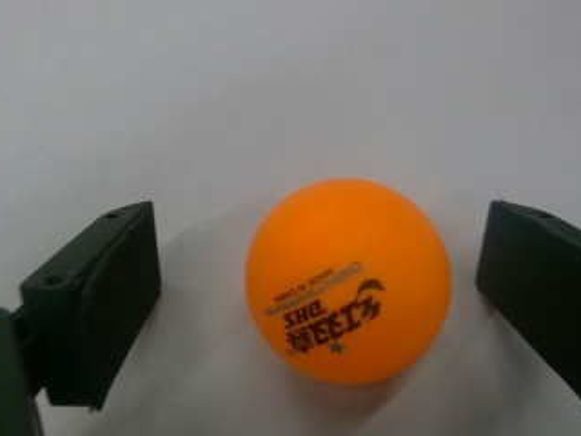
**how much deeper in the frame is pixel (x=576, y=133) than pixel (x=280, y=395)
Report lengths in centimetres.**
roughly 3.4 centimeters

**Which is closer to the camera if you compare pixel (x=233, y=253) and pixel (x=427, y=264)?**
pixel (x=427, y=264)

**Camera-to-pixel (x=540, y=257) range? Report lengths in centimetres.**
roughly 7.4 centimeters

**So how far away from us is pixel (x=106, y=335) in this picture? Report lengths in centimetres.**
roughly 6.5 centimeters

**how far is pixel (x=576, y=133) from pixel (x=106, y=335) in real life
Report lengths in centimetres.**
roughly 14.0 centimeters

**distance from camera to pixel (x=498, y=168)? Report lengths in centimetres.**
roughly 11.7 centimeters

